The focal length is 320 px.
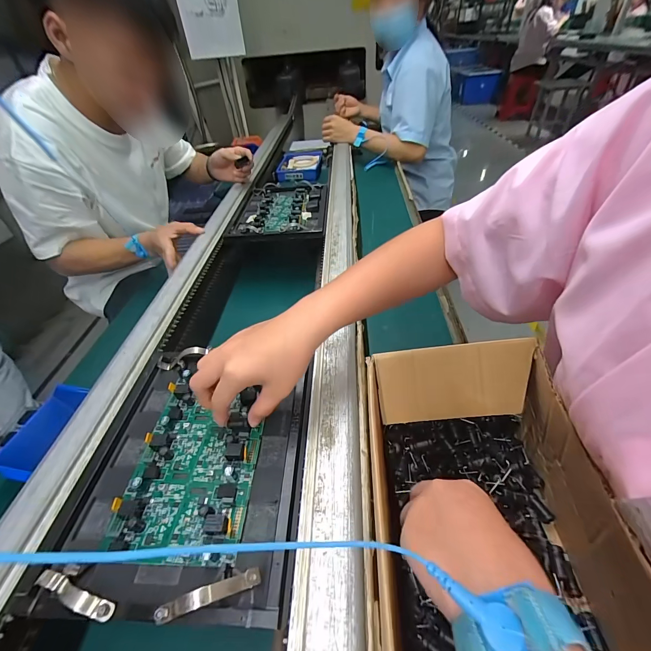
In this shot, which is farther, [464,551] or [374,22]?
[374,22]

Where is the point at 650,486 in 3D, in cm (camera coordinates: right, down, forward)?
(14.6, 7.3, 14.3)

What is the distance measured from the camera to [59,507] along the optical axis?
28.5 centimetres

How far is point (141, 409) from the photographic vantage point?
35.9cm

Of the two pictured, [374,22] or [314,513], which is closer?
[314,513]

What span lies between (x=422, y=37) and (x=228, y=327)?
3.207 ft

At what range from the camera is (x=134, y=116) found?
0.628 meters

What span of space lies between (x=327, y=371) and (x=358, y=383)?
3.8cm

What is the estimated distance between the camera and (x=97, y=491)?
300 mm

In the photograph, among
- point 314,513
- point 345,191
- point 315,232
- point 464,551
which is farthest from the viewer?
point 345,191

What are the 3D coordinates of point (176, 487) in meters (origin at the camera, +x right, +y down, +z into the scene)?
(-0.139, 0.151, 0.296)

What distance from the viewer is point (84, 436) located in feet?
1.077

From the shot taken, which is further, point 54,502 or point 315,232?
point 315,232

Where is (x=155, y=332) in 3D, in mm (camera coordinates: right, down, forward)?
(-234, 10, 437)

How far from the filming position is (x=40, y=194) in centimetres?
57.7

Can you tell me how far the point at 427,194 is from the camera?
1100mm

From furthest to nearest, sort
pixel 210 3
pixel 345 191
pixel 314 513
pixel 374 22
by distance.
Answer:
pixel 210 3
pixel 374 22
pixel 345 191
pixel 314 513

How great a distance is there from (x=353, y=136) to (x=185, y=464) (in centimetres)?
100.8

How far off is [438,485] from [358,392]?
0.133 metres

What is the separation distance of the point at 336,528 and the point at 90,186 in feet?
2.460

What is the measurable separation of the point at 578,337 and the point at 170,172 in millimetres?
1000

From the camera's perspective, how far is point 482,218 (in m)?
0.278

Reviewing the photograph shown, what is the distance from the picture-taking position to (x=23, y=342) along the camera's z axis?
142.9 centimetres
